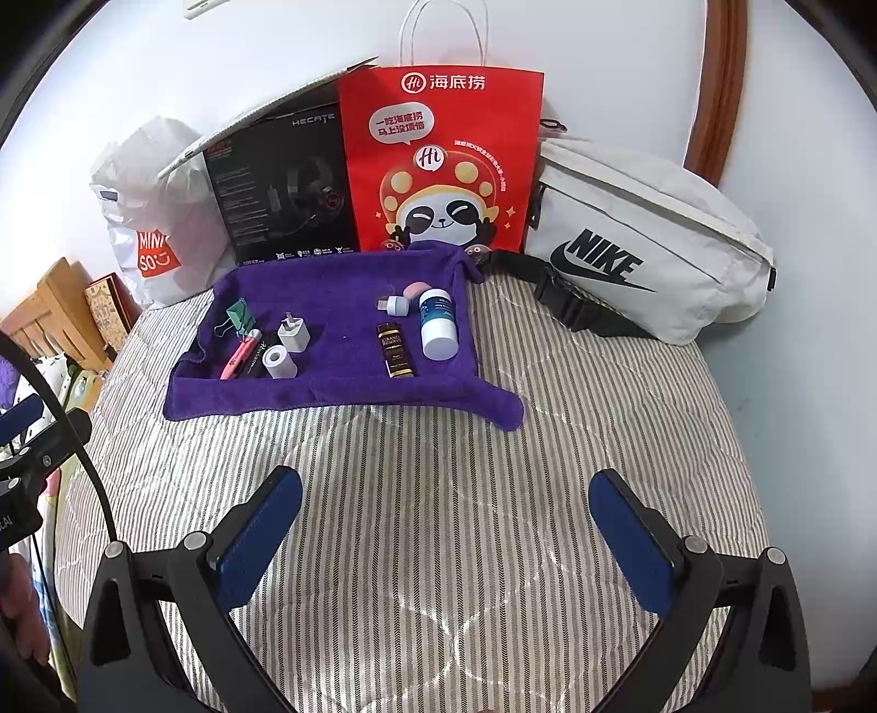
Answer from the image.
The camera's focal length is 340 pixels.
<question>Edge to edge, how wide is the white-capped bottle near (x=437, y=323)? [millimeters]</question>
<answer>about 34 millimeters</answer>
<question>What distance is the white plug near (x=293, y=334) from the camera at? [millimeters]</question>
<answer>about 333 millimeters</answer>
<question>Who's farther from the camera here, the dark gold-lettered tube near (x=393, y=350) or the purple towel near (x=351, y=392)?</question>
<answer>the dark gold-lettered tube</answer>
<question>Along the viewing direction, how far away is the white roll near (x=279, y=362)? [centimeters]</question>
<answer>about 31 centimeters</answer>
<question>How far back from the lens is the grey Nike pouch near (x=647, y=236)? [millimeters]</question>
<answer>about 309 millimeters</answer>
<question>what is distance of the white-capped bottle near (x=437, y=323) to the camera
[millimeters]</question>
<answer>about 331 millimeters</answer>
